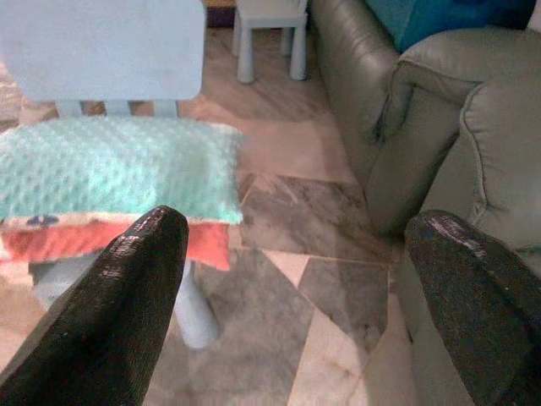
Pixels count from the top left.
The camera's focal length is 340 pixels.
> What distance is point 379,186 from the camera at? Give it in millimeters.
939 millimetres
> As seen in the photo, which lies farther from the camera: point 344,362 or point 512,117?
Point 344,362
> Give me the depth of point 412,90. Give it in millimeters.
721 millimetres
> Is it point 258,304 or point 22,129 that's farther from the camera?
Point 258,304
> what depth is point 443,167 at
Give it in millimeters.
614 millimetres
